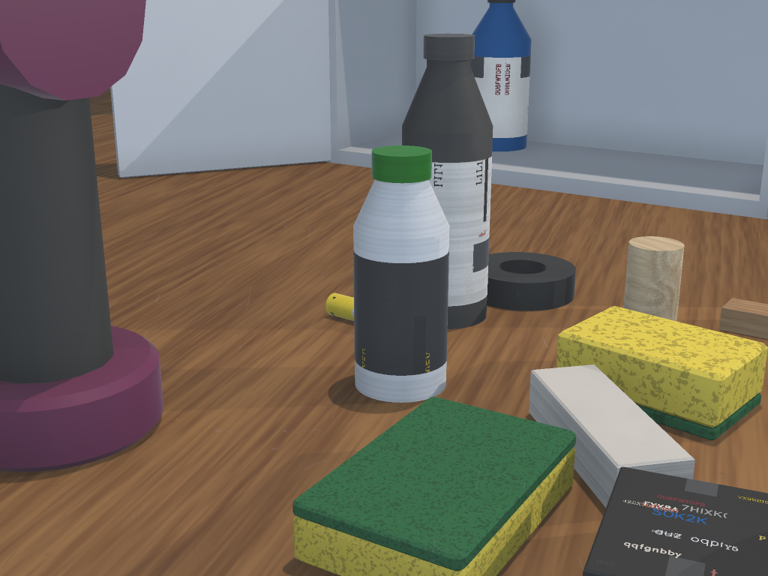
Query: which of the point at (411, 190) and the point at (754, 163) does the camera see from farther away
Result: point at (754, 163)
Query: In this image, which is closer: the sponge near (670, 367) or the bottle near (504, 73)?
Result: sponge
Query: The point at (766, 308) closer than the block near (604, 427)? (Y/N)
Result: N
